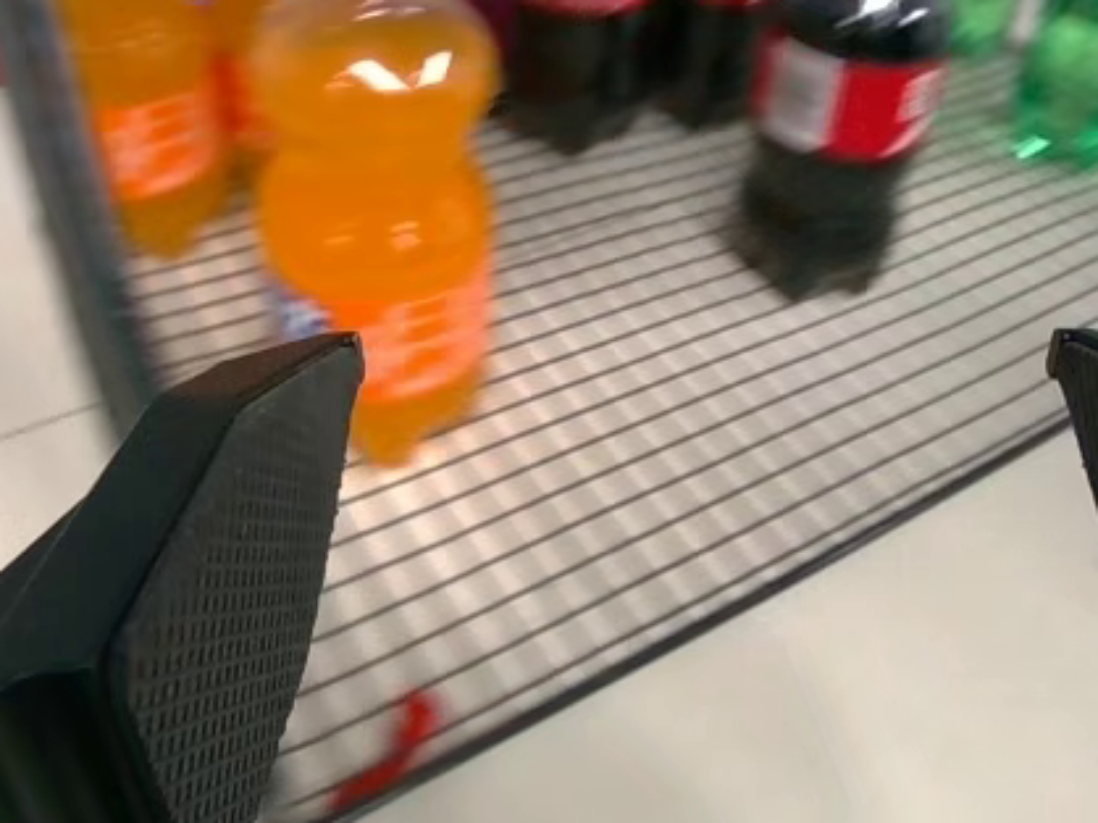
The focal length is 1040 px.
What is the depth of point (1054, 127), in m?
0.444
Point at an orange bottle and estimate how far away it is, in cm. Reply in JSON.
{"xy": [371, 59], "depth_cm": 22.5}
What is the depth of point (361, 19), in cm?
22.3
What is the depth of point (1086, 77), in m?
0.427
